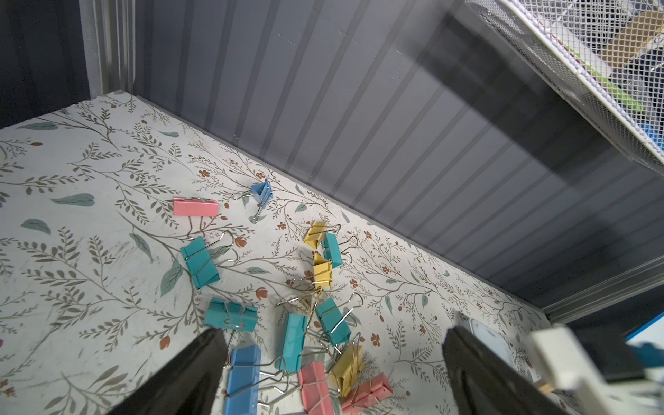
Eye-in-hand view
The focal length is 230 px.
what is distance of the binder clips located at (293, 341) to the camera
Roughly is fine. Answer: Maybe 255 millimeters.
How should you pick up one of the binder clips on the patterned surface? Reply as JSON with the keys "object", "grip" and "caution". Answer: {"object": "binder clip", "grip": "close gently on the coloured body", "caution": "avoid snagging the wire handles on neighbouring clips"}
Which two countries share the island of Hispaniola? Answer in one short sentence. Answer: Haiti and the Dominican Republic share Hispaniola.
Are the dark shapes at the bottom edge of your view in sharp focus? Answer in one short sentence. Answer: No, they are blurry, while the tabletop beyond them is clearer.
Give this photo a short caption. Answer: Colourful binder clips on a leafy-patterned surface
